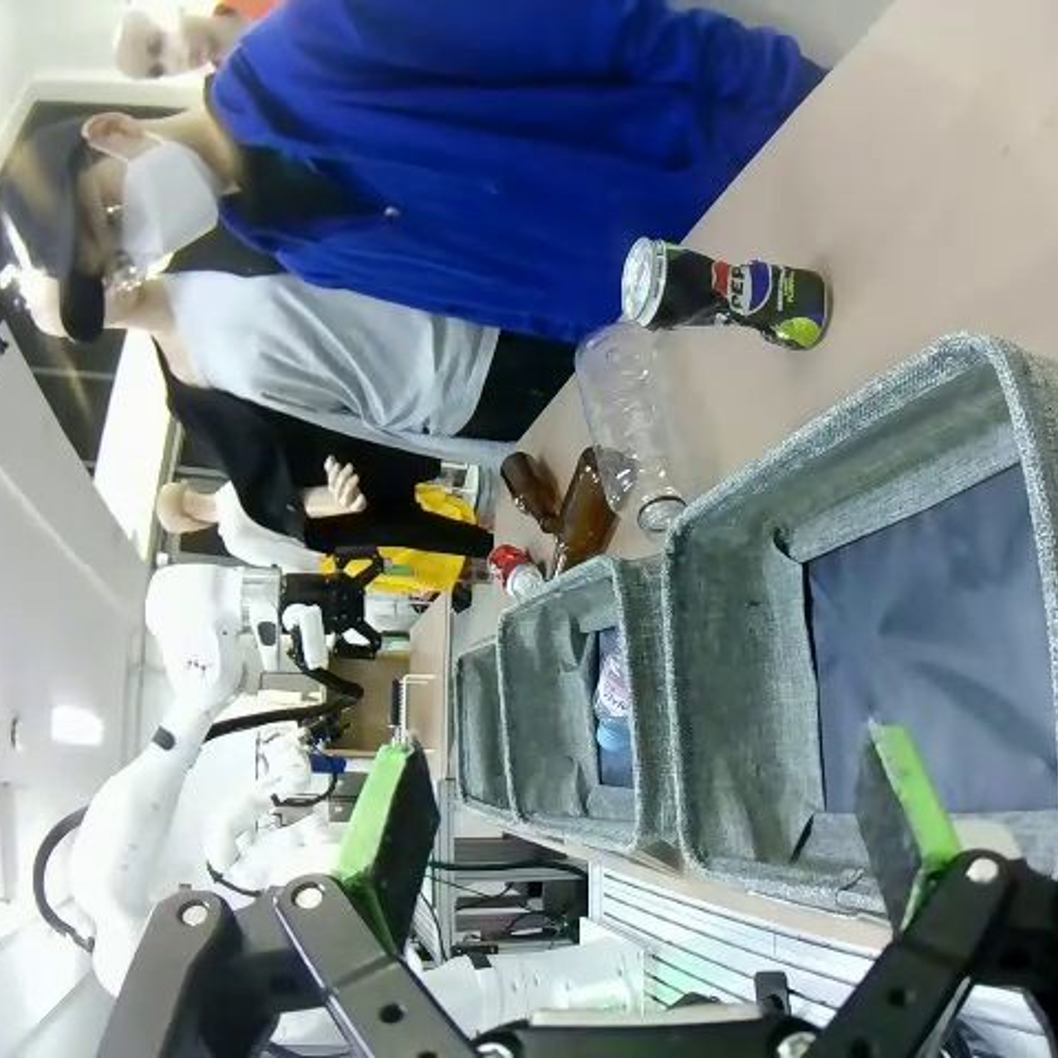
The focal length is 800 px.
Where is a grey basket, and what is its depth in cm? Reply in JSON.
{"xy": [970, 408], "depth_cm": 33.9}
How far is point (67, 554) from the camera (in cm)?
353.9
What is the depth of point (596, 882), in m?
1.134
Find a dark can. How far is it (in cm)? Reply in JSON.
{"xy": [673, 285], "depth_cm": 46.8}
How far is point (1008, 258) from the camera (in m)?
0.363
